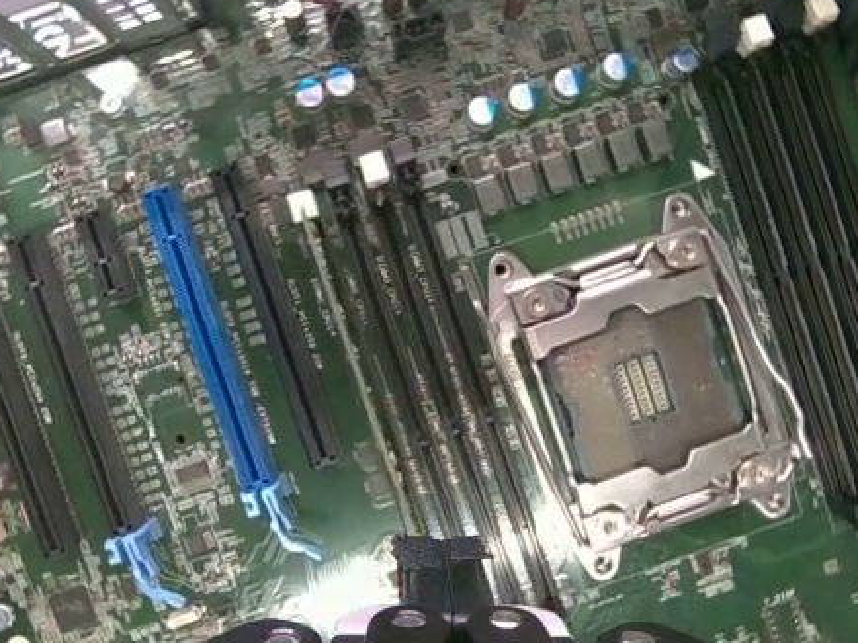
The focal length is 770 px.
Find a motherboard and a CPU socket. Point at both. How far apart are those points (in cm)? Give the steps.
Motherboard: at (499, 241), depth ≈ 22.9 cm
CPU socket: at (655, 407), depth ≈ 22.9 cm
Gap across the image ≈ 6.8 cm
Depth gap = 22.9 - 22.9 = 0.0 cm
Total distance = √(gap across the image² + depth gap²) = √(6.8² + 0.0²) = 6.8 cm
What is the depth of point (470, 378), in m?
0.23
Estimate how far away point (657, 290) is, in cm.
22.3
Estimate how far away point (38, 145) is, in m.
0.22
